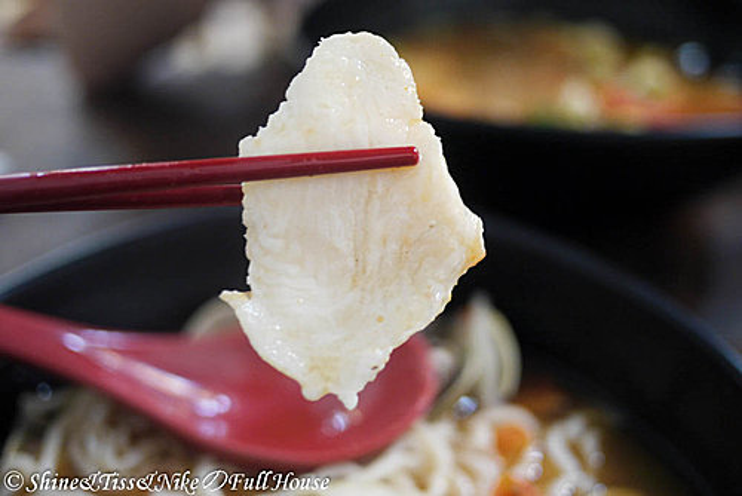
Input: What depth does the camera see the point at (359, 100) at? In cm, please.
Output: 20.7 cm
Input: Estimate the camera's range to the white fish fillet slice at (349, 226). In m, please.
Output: 0.211 m
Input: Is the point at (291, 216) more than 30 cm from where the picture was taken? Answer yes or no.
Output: No
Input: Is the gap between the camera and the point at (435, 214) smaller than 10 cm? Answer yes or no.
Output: No
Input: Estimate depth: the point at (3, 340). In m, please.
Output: 0.264 m
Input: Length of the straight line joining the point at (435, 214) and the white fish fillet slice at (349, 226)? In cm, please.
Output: 1.6 cm
